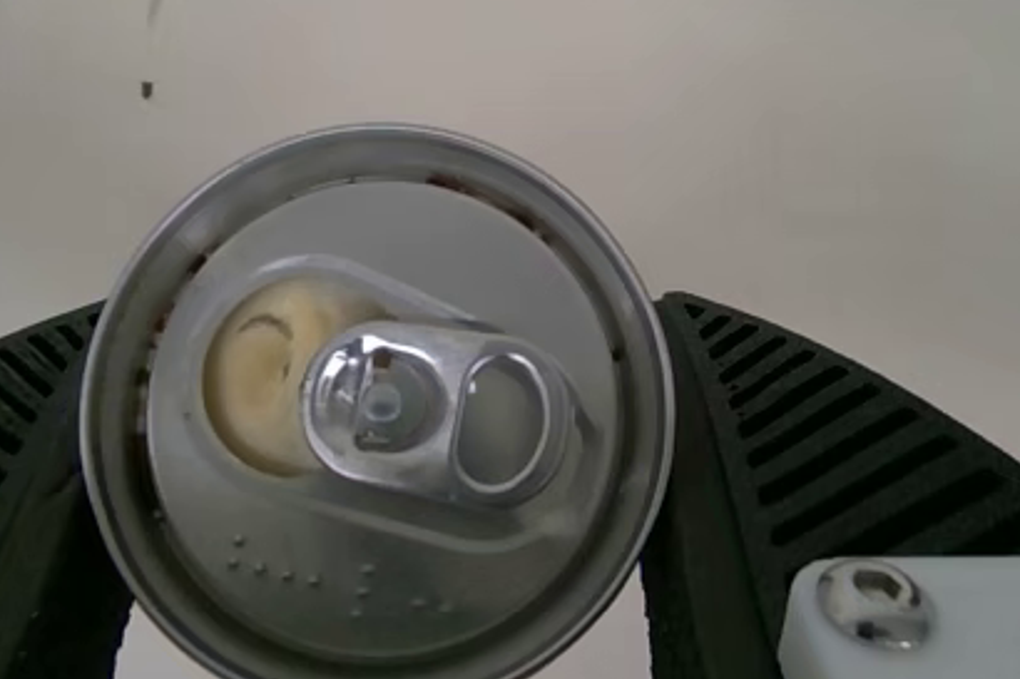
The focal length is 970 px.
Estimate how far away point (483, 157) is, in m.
0.107
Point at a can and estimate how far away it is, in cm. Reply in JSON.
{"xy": [379, 409], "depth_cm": 9.4}
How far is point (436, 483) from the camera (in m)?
0.092
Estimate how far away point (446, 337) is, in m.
0.096
